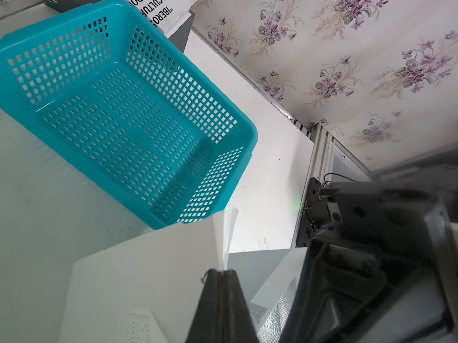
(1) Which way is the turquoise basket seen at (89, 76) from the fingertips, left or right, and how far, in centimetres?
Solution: left 25.3 centimetres
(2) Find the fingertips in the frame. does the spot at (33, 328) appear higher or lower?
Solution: lower
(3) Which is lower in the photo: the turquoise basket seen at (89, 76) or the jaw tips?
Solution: the jaw tips
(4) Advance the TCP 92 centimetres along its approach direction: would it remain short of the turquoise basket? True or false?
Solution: false
